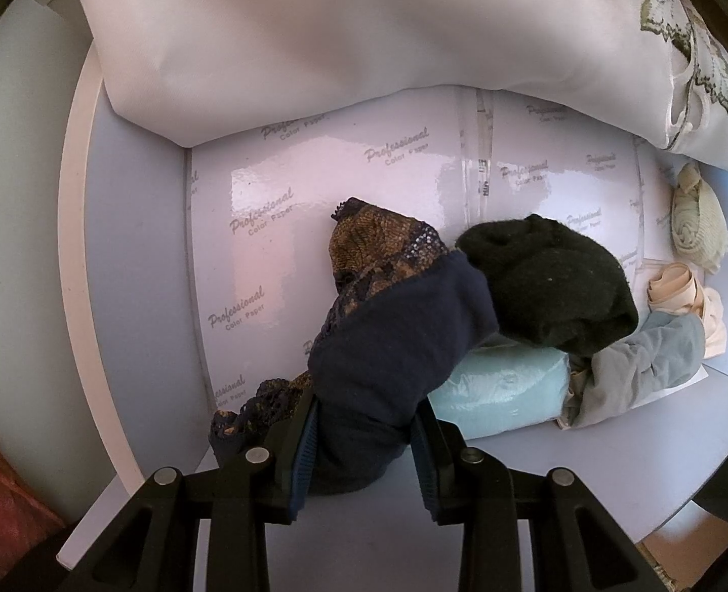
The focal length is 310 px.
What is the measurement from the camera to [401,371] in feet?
0.289

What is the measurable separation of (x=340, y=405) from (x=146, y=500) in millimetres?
63

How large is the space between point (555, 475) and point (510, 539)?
0.080ft

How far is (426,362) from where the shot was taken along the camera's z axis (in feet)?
0.291

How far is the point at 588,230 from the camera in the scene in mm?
156

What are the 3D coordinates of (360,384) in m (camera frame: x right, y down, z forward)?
(-0.001, 0.026, 0.089)

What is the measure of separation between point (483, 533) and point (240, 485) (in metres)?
0.053

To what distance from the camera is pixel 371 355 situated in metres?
0.088

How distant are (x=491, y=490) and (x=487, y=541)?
1.4 cm

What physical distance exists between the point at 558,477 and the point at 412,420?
49 millimetres

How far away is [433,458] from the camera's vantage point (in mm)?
70

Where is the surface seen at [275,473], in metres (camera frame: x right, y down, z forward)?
(-0.022, 0.043, 0.064)

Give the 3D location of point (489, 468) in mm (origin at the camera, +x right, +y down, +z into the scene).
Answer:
(30, 41, 63)

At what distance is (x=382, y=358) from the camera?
88 mm

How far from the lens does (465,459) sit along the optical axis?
67 millimetres

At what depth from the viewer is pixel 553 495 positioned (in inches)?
1.99

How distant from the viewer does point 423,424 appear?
86 mm

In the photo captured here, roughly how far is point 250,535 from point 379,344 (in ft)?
0.200
